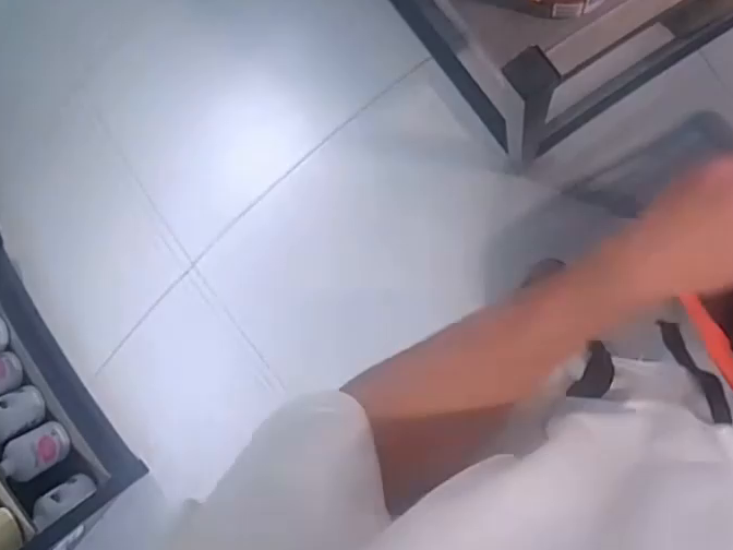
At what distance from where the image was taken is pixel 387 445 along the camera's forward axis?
0.406 m

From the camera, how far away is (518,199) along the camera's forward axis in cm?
140.2

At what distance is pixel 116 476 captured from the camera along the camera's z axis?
1.549 metres

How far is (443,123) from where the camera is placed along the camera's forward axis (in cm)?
141.3

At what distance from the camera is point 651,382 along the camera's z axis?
517mm

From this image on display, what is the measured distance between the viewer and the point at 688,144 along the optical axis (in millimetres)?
1380

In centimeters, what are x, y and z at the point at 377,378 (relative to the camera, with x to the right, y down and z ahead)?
(0.6, 6.2, 41.1)

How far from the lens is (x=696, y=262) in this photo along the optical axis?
384 millimetres

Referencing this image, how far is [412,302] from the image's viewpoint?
4.811 feet

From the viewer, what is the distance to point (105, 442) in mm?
1559
